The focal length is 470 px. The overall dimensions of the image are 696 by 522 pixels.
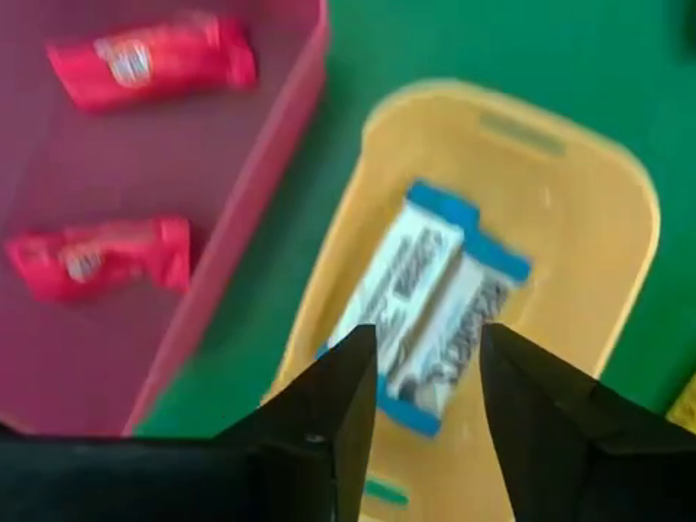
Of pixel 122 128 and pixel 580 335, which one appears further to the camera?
pixel 122 128

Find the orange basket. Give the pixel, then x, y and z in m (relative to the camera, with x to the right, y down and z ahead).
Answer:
[625,190], at (0.094, -0.024, 0.154)

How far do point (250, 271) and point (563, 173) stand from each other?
0.470ft

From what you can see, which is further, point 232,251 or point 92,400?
point 92,400

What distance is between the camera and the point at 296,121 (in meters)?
0.19

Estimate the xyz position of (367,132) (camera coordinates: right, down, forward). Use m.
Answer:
(0.006, -0.042, 0.154)

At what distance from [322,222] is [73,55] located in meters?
0.12

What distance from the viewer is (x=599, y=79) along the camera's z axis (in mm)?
200

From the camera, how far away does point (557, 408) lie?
6.5 cm

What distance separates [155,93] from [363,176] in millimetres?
102

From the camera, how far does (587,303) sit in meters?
0.17

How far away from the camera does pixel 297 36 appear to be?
20.8 centimetres

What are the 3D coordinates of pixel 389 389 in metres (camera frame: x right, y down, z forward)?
(0.019, 0.058, 0.210)

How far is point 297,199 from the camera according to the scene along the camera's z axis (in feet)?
0.72

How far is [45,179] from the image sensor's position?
0.740 ft

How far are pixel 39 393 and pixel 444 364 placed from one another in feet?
0.65

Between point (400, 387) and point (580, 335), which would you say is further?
point (400, 387)

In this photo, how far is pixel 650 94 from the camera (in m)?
0.20
